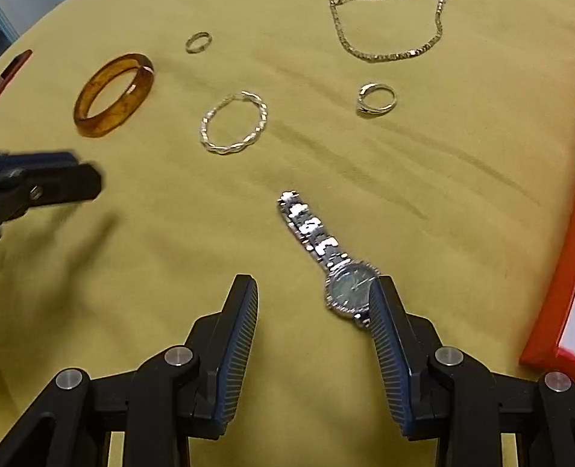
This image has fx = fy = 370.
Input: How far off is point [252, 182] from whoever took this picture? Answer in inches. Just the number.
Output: 7.0
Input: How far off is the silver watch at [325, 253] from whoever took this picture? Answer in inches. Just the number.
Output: 5.9
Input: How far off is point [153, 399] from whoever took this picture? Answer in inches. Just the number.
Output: 2.7
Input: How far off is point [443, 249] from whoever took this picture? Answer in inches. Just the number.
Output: 5.3
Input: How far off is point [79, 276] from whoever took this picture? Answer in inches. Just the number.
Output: 7.3
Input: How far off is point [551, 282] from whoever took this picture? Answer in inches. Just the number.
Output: 4.5
